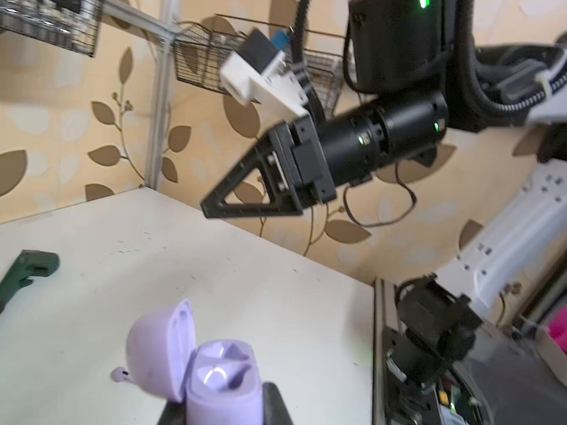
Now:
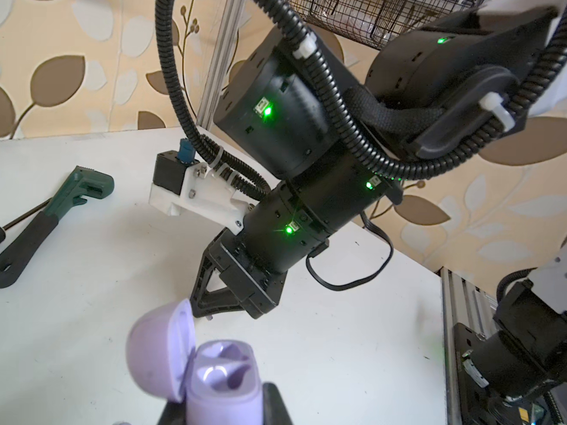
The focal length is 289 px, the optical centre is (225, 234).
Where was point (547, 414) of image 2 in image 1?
[462, 392]
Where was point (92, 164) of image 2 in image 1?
[37, 245]
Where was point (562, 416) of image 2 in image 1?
[474, 391]
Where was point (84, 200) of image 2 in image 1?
[30, 280]
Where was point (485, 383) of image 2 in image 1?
[404, 377]
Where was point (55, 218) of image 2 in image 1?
[2, 303]
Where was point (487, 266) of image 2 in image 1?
[409, 270]
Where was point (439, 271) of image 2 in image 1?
[373, 281]
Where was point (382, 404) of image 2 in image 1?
[312, 415]
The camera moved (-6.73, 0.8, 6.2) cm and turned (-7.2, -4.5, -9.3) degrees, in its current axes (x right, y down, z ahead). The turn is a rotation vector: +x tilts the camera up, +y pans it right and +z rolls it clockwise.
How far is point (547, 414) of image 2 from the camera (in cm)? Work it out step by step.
In image 1: (462, 392)
Lens distortion: small, but non-square pixels can throw off triangulation
Estimated depth ≈ 39.0 cm
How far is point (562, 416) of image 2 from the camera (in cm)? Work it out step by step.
In image 1: (474, 391)
Lens distortion: small, but non-square pixels can throw off triangulation
Estimated depth ≈ 38.9 cm
